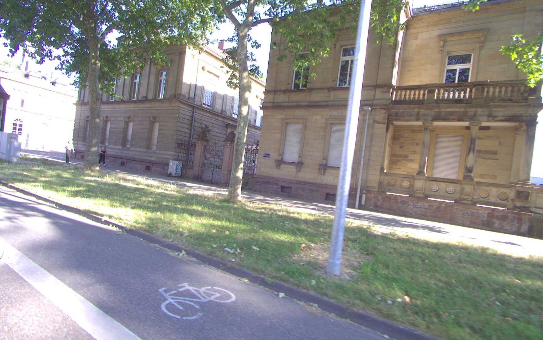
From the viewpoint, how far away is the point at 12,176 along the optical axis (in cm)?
1097

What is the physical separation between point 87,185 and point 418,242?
1127cm

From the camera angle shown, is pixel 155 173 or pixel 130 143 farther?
pixel 130 143

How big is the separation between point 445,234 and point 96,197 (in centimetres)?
1076

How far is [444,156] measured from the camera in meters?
13.2

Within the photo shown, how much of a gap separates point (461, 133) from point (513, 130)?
181 centimetres

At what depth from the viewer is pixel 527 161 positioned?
10138mm

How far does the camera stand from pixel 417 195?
1187cm

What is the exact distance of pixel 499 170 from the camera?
39.3 feet

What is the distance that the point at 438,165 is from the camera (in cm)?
1331

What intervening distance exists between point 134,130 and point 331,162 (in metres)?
17.0

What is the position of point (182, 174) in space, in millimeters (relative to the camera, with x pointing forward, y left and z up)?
(19730, 6353, 208)

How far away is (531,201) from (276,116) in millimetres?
11535

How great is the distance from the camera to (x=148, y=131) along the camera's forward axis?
21.9 m

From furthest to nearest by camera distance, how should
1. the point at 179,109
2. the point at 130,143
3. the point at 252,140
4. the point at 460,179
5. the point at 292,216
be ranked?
the point at 252,140
the point at 130,143
the point at 179,109
the point at 460,179
the point at 292,216

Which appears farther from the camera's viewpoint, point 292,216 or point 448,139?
point 448,139

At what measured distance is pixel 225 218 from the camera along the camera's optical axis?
23.6 ft

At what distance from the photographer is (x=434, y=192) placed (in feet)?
38.2

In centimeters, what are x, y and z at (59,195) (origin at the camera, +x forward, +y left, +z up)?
(832, 637, -50)

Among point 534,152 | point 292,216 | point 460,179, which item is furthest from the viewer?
point 460,179

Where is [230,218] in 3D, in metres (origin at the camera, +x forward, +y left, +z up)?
(7.15, 1.08, -1.01)

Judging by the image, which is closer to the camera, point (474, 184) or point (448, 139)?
point (474, 184)

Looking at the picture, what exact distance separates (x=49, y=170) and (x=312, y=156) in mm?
13340
